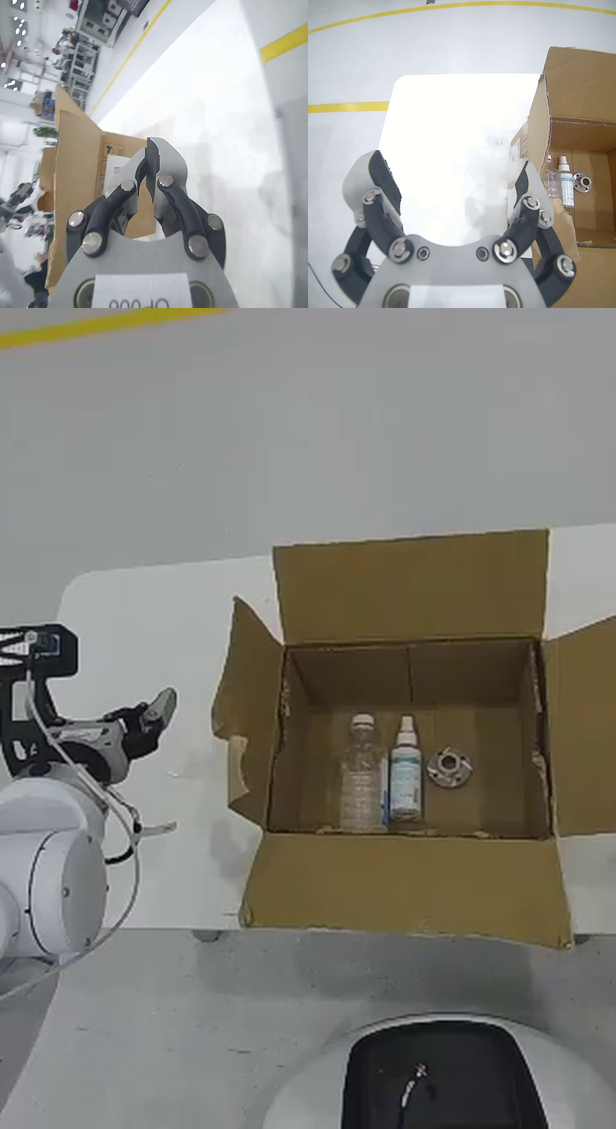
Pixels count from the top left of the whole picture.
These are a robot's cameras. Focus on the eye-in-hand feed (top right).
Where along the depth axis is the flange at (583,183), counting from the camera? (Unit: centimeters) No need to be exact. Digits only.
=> 39
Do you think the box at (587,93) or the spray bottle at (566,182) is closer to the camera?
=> box
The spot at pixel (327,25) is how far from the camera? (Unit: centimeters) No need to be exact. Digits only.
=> 168
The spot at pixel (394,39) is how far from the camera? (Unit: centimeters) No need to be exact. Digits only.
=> 147
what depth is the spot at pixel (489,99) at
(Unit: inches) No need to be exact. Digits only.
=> 19
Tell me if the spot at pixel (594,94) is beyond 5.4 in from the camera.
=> yep
